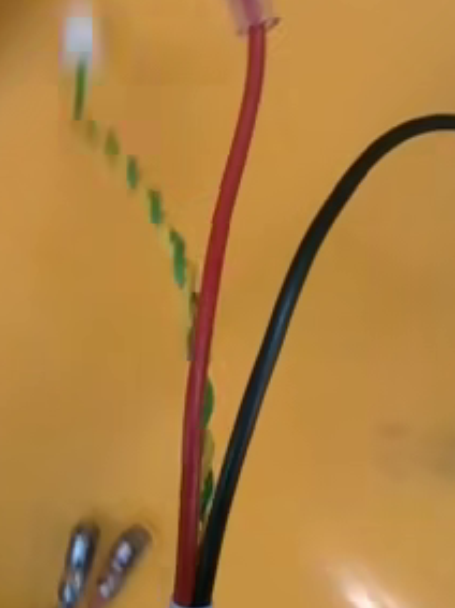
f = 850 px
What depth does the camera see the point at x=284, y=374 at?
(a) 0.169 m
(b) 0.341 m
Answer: a
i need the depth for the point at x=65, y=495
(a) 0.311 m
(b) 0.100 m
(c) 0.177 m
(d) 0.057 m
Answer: c
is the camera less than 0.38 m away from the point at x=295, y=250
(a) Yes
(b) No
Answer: a
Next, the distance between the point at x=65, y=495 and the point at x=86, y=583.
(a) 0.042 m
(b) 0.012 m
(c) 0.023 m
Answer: c
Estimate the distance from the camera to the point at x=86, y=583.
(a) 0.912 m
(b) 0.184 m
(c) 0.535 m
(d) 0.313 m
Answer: b
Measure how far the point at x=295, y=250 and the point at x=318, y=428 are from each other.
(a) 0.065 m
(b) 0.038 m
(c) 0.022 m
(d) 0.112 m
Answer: b
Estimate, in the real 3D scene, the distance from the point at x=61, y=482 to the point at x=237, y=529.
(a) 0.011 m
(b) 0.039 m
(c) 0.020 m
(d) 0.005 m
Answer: b
